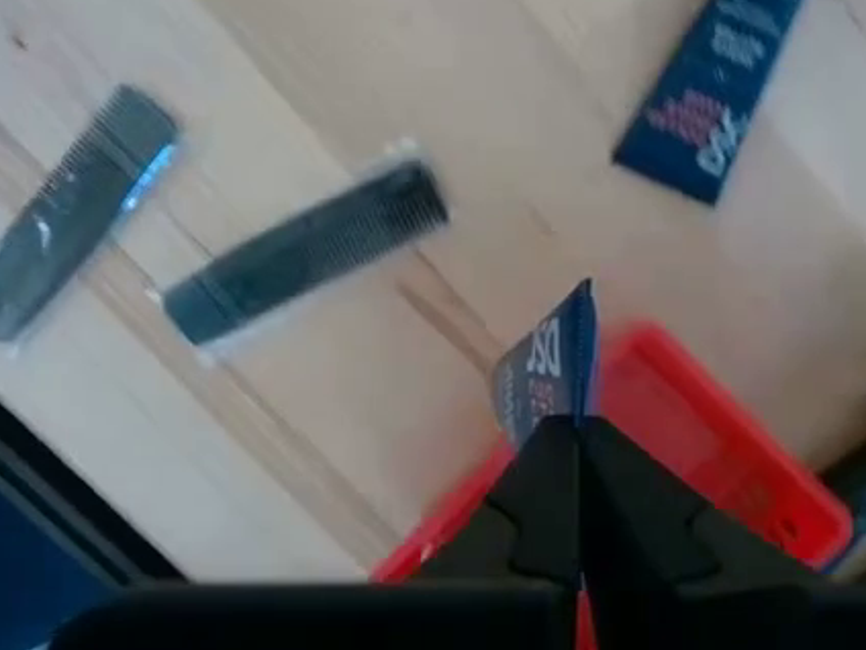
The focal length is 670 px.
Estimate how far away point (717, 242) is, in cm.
27.1
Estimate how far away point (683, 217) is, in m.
0.269
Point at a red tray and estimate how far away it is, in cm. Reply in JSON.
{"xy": [666, 401], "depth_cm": 28.4}
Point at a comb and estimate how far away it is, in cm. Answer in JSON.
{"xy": [99, 182], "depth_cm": 26.8}
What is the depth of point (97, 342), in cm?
28.5
